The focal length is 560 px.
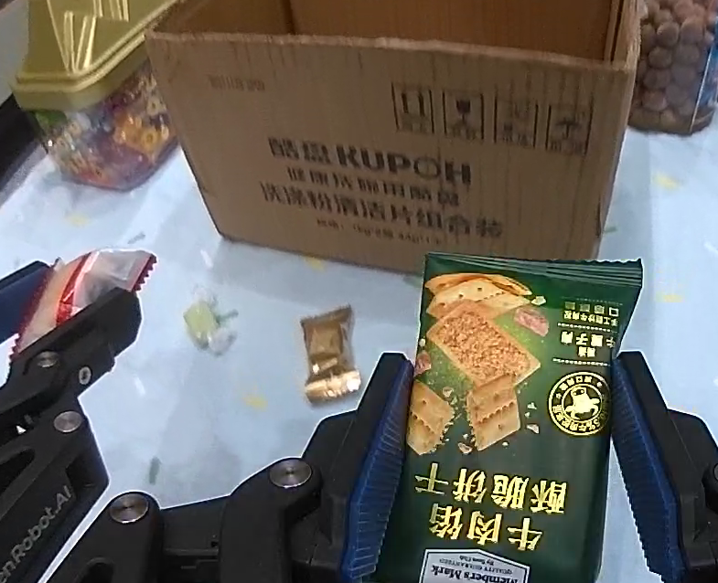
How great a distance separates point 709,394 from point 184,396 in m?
0.278

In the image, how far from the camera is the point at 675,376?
253mm

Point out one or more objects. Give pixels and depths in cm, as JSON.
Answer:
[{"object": "gold candy", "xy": [329, 352], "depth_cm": 29.1}, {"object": "green cracker packet", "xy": [517, 428], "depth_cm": 10.9}, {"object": "pale green candy", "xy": [208, 324], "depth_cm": 31.7}]

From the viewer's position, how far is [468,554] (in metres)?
0.100

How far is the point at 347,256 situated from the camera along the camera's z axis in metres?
0.330

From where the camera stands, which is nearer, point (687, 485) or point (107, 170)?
point (687, 485)

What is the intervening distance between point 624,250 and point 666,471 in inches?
10.39

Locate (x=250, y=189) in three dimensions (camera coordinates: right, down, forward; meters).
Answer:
(-0.062, -0.055, 0.311)

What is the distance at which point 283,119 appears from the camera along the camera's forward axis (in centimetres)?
25.6

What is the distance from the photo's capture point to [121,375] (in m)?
0.318

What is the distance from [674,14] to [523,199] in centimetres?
19.8

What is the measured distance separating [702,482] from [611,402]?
38 mm

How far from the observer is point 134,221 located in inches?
15.63

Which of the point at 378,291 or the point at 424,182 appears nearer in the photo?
the point at 424,182

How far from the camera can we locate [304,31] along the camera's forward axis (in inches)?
14.85

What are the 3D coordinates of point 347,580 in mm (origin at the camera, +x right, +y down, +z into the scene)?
(-4, 40, 71)

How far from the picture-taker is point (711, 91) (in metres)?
0.329

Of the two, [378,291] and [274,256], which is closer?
[378,291]
